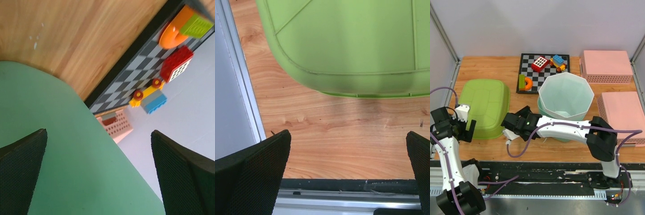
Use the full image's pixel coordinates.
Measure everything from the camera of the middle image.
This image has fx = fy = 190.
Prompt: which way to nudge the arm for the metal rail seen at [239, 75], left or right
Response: Left.

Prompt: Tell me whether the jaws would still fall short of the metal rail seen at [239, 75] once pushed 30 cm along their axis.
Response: Nope.

